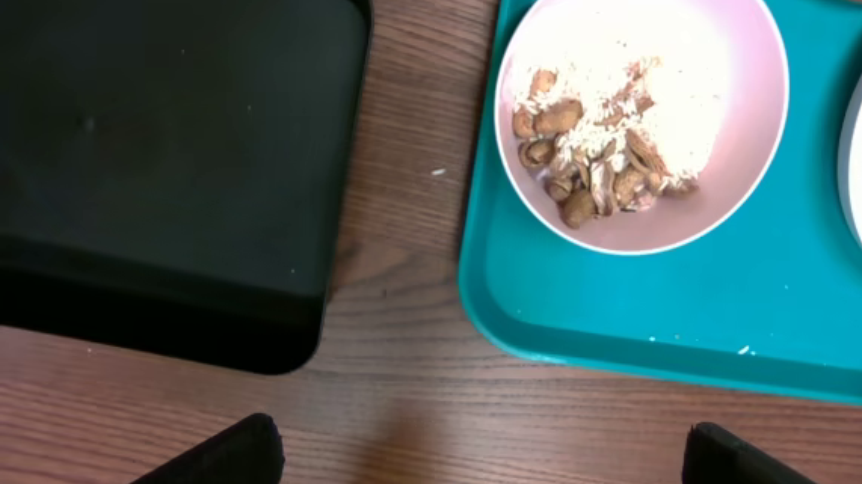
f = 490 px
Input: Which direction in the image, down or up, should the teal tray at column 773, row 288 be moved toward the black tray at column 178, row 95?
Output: up
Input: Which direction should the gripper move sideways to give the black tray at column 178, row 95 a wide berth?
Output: right
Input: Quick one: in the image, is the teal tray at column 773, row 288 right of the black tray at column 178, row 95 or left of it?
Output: right
